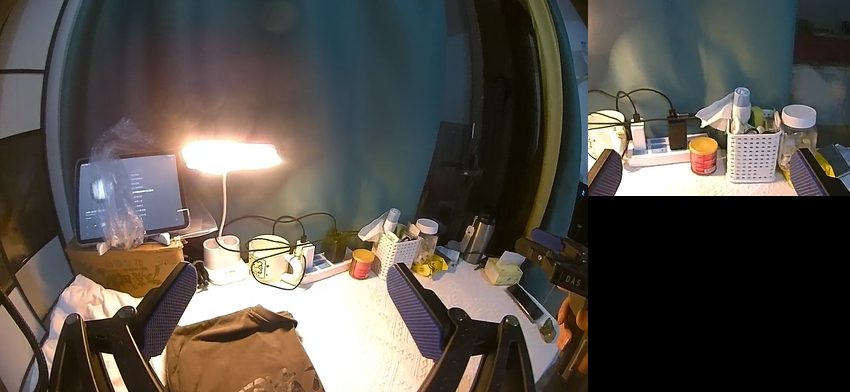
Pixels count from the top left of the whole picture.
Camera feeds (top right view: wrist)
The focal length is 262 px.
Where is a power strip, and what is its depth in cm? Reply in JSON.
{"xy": [663, 149], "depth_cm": 55.4}
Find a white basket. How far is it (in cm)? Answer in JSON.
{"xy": [754, 155], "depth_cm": 46.5}
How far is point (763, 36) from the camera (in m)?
0.435
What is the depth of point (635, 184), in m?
0.484
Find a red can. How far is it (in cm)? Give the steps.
Pixel: (704, 155)
Edge pixels: (690, 156), (716, 156)
Span in pixels = 716 - 690 = 26 px
Real span ~ 5.3 cm
Depth = focal length * real span / span in pixels = 262 * 5.3 / 26 = 53.4 cm
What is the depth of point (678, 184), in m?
0.488
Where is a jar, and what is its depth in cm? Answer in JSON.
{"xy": [799, 132], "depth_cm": 44.2}
